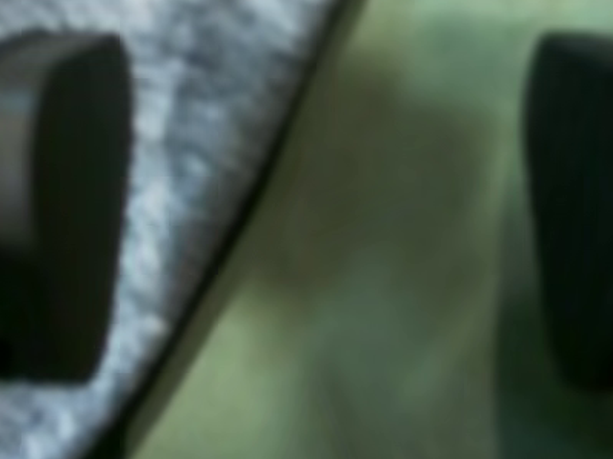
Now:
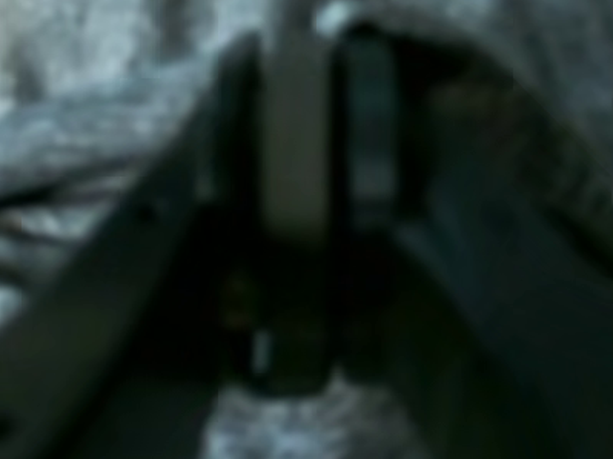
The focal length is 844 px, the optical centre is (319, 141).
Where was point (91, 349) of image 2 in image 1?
on the gripper
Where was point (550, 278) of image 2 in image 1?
on the gripper
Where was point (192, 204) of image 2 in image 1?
on the gripper
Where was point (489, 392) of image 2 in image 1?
on the gripper
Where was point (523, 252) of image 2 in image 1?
on the gripper
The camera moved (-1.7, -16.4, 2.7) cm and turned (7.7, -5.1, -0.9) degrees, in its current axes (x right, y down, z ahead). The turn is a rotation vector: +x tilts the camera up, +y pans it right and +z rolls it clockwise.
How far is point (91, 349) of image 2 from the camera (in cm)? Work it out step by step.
In image 1: it moves with the camera, so can't triangulate
Estimated depth ≈ 6.6 cm
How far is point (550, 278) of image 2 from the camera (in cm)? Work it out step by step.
In image 1: it moves with the camera, so can't triangulate
Estimated depth ≈ 7.4 cm
